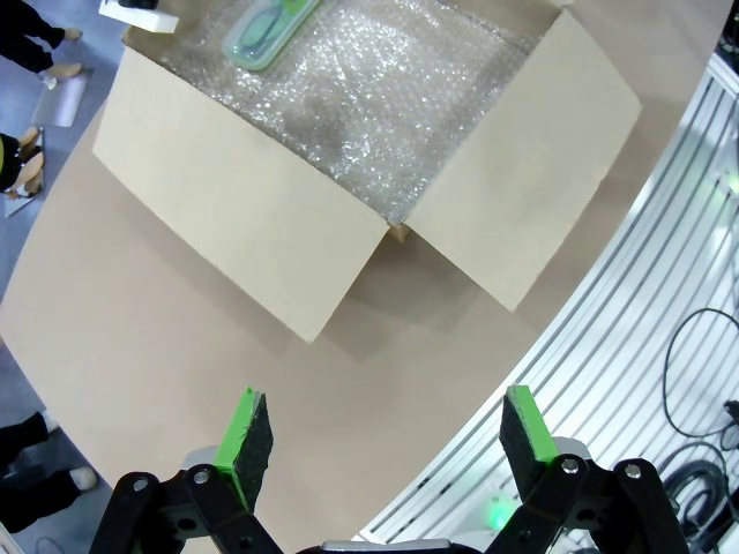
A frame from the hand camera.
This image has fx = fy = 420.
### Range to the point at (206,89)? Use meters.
0.414 meters

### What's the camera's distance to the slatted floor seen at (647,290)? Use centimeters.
50.8 centimeters

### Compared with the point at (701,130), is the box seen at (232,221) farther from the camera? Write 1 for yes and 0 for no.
0

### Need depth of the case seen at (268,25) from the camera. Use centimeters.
38.6 centimeters

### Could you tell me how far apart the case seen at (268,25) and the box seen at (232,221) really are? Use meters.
0.230 meters

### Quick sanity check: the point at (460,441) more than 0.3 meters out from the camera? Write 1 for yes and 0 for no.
1

